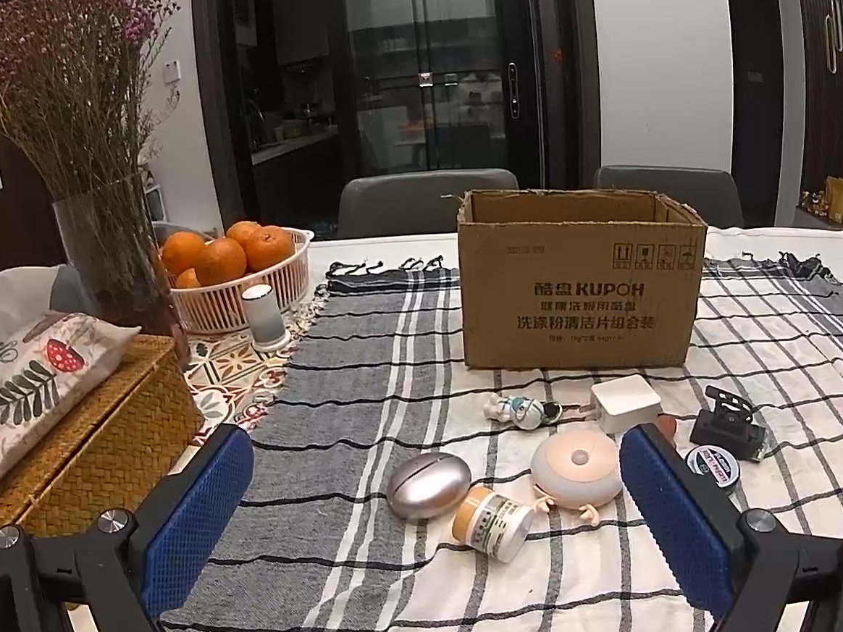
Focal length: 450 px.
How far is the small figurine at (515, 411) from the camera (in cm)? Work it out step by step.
Actual size ≈ 6.5 cm
Endpoints: (484, 404), (556, 420)
Apparent size = √((556 − 484)² + (420 − 404)²) = 74 px
Depth = focal length × actual size / apparent size = 450 × 6.5 / 74 = 39.5 cm
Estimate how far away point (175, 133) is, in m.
1.61
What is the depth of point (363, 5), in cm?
145.1
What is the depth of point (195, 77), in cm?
149.7
